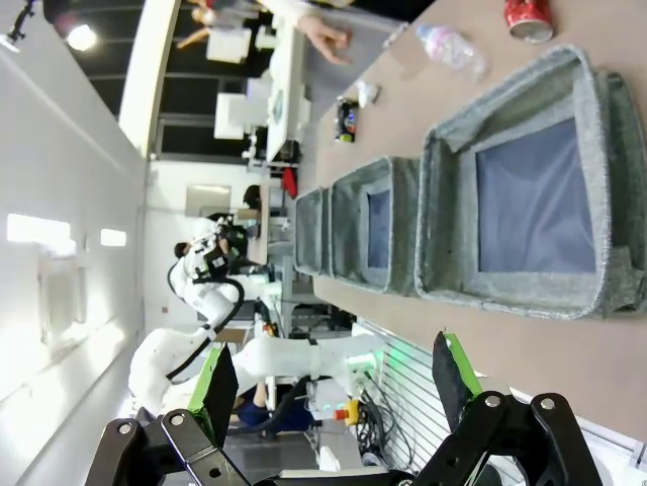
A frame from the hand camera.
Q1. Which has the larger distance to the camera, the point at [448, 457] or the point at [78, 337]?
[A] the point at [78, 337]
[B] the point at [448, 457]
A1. A

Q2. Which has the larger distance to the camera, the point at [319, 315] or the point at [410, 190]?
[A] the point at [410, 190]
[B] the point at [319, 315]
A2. B

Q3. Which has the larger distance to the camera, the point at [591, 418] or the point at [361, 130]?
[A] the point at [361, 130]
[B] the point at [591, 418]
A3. A

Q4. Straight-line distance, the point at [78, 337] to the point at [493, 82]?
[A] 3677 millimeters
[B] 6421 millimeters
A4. A

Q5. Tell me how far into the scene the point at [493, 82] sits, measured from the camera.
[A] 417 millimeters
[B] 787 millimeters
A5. A

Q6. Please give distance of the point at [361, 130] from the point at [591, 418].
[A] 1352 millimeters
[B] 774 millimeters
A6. B

